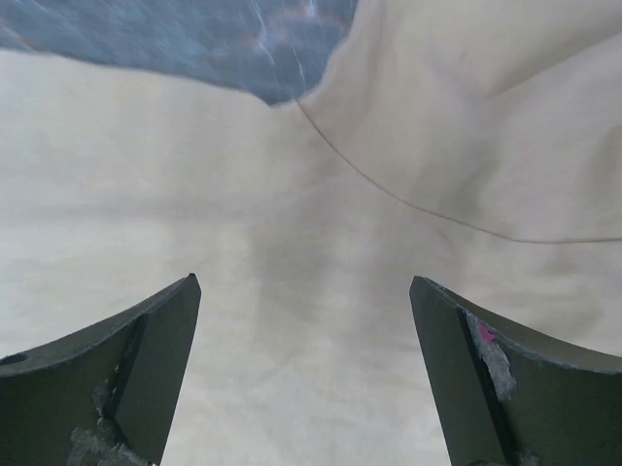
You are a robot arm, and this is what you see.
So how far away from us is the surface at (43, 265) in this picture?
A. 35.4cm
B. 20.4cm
B
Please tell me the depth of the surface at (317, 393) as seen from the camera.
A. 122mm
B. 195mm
B
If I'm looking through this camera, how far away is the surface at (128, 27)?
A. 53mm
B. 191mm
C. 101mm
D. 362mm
B
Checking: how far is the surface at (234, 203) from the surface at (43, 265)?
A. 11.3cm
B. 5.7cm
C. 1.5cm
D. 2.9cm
A
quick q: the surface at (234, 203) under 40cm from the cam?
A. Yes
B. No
A
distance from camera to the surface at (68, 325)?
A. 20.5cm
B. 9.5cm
A
